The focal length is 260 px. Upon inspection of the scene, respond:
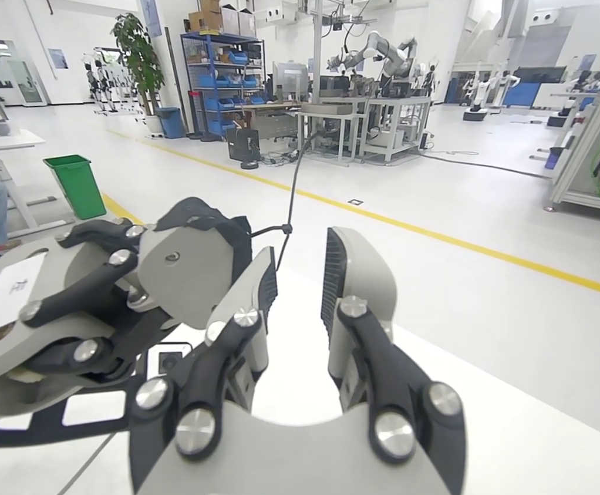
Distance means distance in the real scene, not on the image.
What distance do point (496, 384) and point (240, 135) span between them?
3.77 metres

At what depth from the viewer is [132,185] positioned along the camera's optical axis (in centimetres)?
281.5

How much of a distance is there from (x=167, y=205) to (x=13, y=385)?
261.1 cm

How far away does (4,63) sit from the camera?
15.554 ft

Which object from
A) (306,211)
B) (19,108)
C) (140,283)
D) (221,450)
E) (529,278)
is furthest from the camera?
(19,108)

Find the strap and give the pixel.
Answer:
(293, 192)

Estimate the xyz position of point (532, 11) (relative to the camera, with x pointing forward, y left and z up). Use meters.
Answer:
(5.224, -4.615, 4.683)

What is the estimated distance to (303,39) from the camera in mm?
5449

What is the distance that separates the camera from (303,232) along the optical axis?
6.854 ft

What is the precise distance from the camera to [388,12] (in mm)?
5734

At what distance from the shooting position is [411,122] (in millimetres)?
4002

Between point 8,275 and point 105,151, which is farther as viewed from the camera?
point 105,151

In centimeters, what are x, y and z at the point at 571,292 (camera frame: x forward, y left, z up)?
(148.3, -151.6, -25.3)

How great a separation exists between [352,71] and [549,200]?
314.9cm

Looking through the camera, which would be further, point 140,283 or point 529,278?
point 529,278

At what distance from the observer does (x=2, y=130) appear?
75.28 inches

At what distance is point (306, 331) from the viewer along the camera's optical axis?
0.41 metres

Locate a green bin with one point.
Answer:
(76,185)

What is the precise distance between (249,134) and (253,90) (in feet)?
5.88
